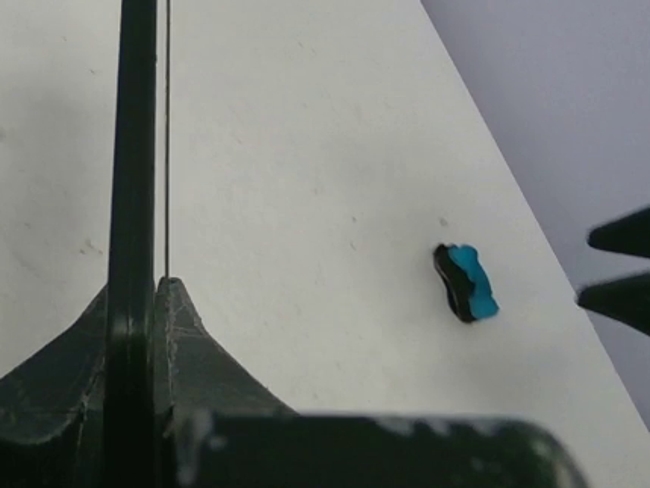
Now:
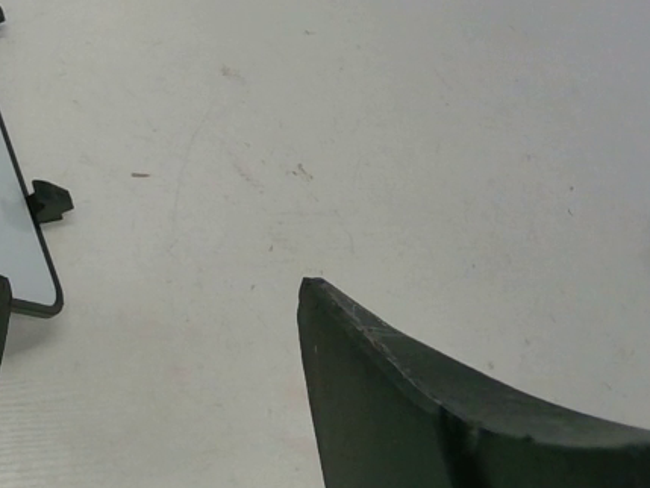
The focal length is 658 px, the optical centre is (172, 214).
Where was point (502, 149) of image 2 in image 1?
[291, 186]
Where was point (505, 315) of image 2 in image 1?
[295, 372]
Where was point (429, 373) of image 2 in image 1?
on the gripper
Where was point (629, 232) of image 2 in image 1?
[402, 257]
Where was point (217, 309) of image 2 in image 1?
out of view
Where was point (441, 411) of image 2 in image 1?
on the gripper
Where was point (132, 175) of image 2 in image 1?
out of view
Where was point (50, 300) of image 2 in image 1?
out of view
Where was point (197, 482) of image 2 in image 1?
out of view
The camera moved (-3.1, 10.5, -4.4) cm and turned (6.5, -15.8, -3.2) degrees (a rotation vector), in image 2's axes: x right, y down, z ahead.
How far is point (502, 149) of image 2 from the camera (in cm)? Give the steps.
Match in image 1: (291, 186)
Lens distortion: small
Without the rotation = (291, 186) rotated by (-6.5, 15.8, 3.2) degrees = (494, 275)
Disparity in y = 275 − 149 = 126 px
Pixels from centre = 275 − 214 = 61 px
Depth = (focal length × move down − pixels from centre × move ahead) / disparity = (658 × 10.5 − 61 × (-4.4)) / 126 = (6909 − (-268.4)) / 126 = 7177.4 / 126 = 57.0 cm
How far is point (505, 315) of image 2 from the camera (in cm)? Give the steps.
Match in image 1: (295, 372)
Lens distortion: small
Without the rotation = (295, 372) rotated by (-6.5, 15.8, 3.2) degrees = (494, 487)
Disparity in y = 487 − 315 = 172 px
Pixels from centre = 487 − 214 = 273 px
Depth = (focal length × move down − pixels from centre × move ahead) / disparity = (658 × 10.5 − 273 × (-4.4)) / 172 = (6909 − (-1201.2)) / 172 = 8110.2 / 172 = 47.2 cm
